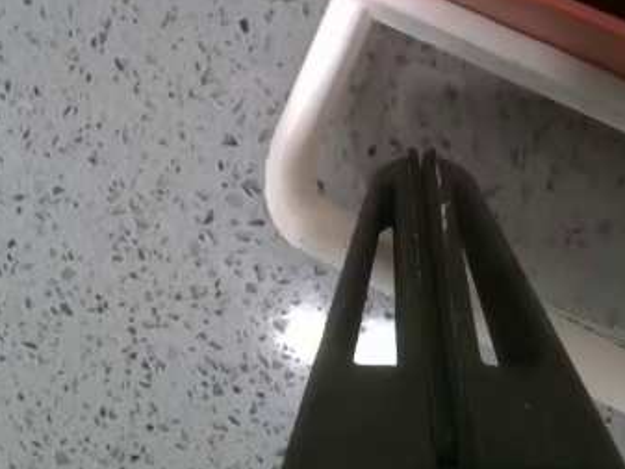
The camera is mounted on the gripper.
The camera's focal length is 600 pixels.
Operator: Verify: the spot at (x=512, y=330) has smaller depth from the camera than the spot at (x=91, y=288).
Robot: Yes.
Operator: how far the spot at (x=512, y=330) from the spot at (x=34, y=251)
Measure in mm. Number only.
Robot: 155
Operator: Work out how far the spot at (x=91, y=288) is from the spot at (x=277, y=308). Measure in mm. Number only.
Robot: 57
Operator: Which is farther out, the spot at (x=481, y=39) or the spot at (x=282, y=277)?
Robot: spot at (x=282, y=277)
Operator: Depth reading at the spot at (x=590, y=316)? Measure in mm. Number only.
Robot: 149
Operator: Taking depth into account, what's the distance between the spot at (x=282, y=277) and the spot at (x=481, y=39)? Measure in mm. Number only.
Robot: 92
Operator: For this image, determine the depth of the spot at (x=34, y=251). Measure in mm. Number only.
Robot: 189
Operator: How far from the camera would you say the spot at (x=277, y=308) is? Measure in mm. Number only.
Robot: 171
